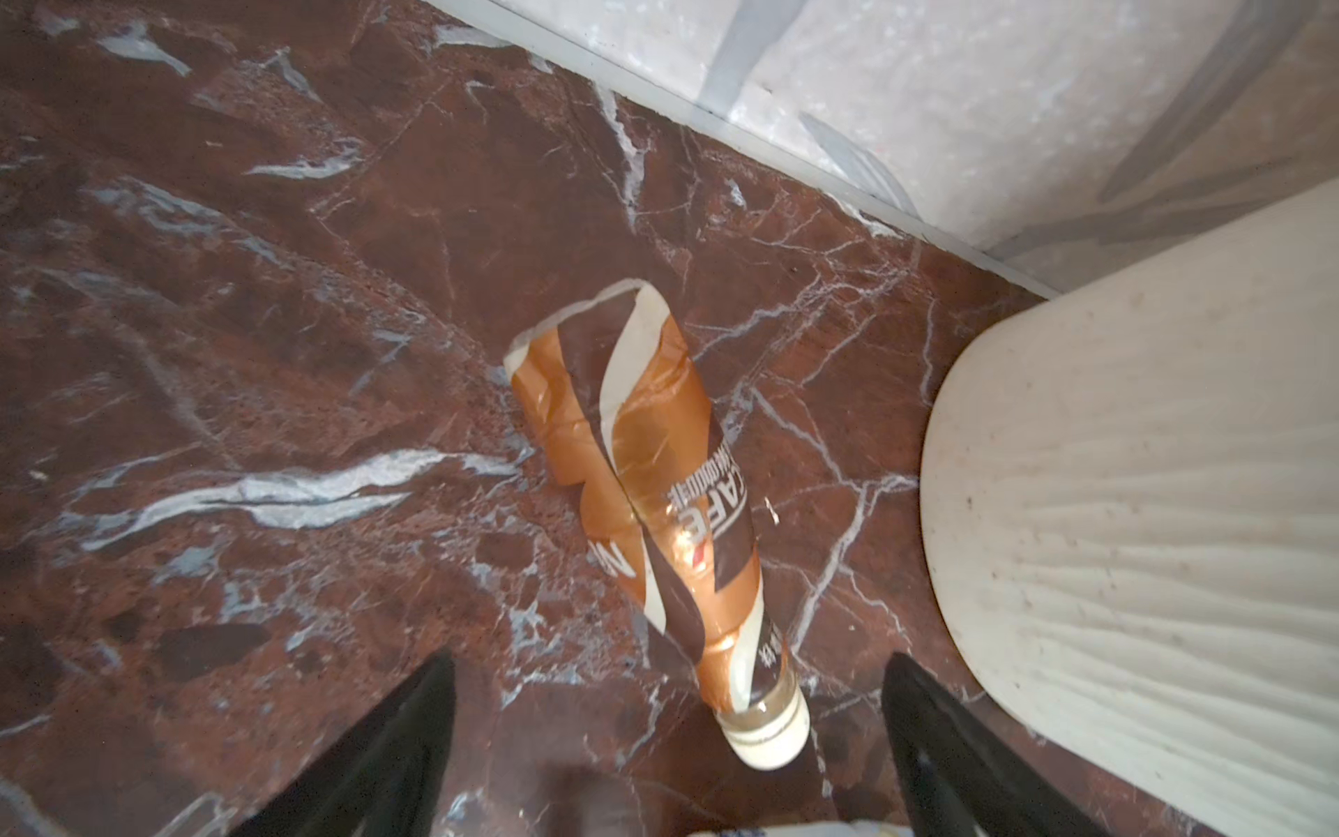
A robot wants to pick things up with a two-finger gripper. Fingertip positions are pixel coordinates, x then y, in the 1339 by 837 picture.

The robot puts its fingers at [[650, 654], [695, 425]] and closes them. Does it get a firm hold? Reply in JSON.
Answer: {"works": false, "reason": "finger_hits_object"}

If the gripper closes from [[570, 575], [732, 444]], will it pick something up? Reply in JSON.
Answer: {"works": true}

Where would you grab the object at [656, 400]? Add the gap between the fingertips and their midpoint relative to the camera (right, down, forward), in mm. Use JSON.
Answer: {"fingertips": [[584, 608], [754, 494]], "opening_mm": 74, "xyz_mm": [3, 44, 170]}

